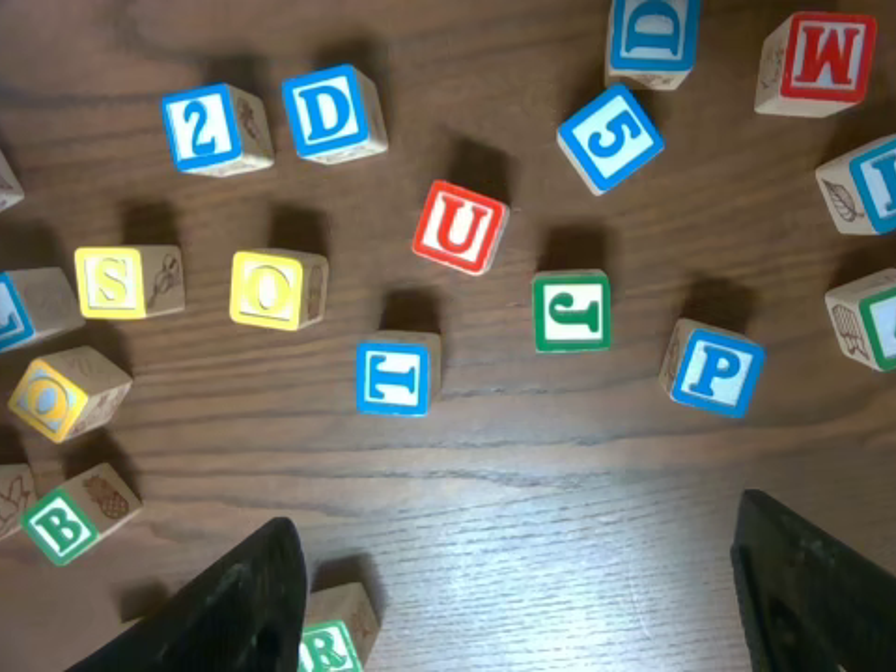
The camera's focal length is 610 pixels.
If you want to line up with the yellow cube seen at (71, 389), is it a left or a right move? left
In which direction and by how much should the end effector translate sideways to align with the yellow-faced cube seen at (279, 277)? A rough figure will do. Say it as you would aloud. four inches left
How far forward along the approach axis does the yellow-faced cube seen at (279, 277) sit relative to the gripper's fingertips? A rough figure will do. Say it as you would aloud. six inches
What is the depth gap between the gripper fingertips and the yellow cube seen at (71, 389), along the approach direction only? A rough figure will do. Say it as you would aloud. six inches
